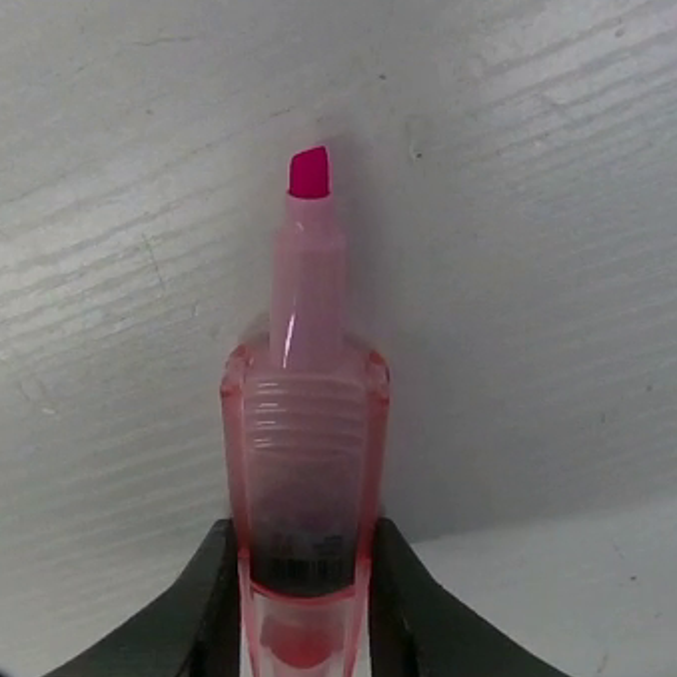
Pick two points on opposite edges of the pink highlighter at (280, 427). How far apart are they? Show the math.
Real size ≈ 2.6 cm
Endpoints: (224, 427), (384, 427)
Size in pixels = 384 − 224 = 160 px
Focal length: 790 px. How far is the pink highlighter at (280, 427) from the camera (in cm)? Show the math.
Distance = focal length × real size / size in pixels = 790 × 2.6 / 160 = 12.8 cm
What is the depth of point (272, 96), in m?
0.104
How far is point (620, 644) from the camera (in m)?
0.166
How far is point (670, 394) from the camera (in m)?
0.129
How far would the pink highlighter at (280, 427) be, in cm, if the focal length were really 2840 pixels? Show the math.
Distance = focal length × real size / size in pixels = 2840 × 2.6 / 160 = 46.1 cm
